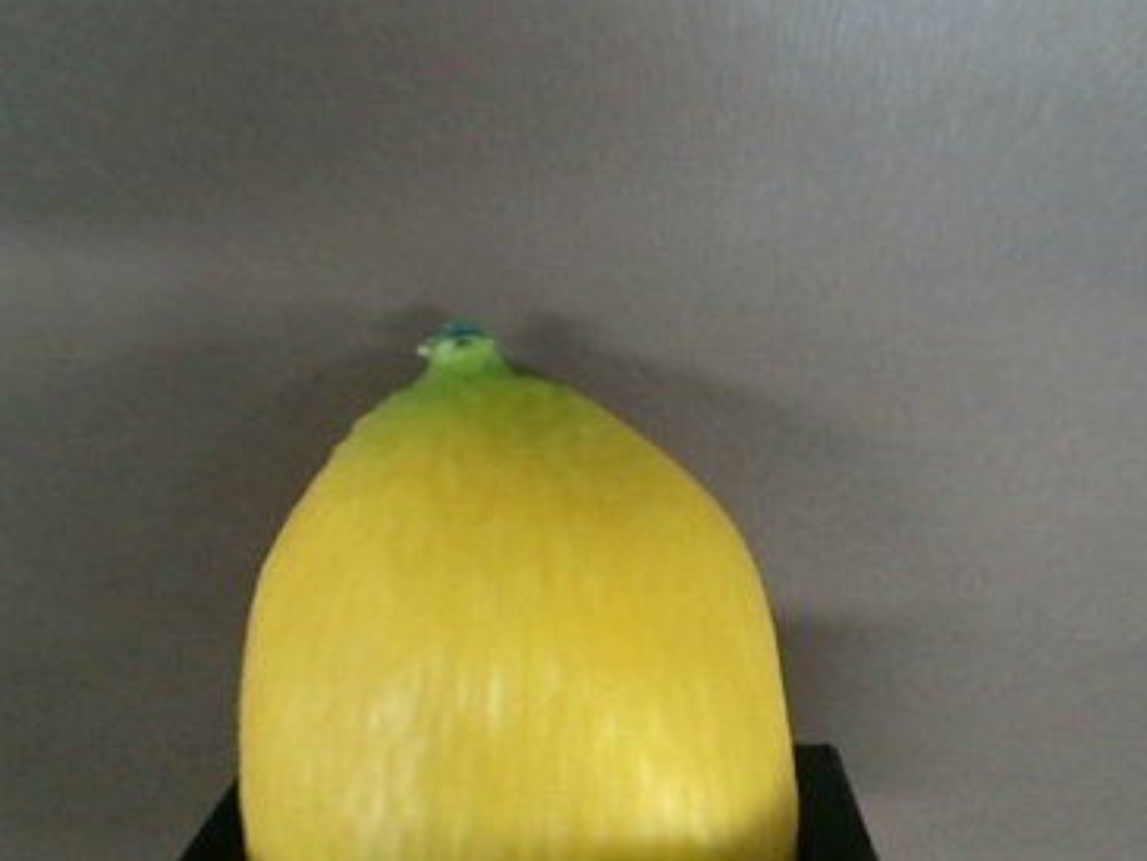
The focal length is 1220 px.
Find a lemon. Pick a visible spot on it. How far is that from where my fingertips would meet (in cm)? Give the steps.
Where the fingertips would meet: pixel (546, 793), depth ≈ 16.4 cm
Lemon: pixel (516, 746), depth ≈ 11.1 cm
Ahead = object depth − fingertip depth = 11.1 − 16.4 = -5.3 cm
Right of the fingertips ≈ 0.1 cm
Down from the fingertips ≈ -2.4 cm
Distance = √(ahead² + right² + down²) = √((-5.3)² + 0.1² + (-2.4)²) = 5.8 cm
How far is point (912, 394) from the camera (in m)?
0.161
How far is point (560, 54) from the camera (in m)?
0.147
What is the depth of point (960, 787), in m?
0.179
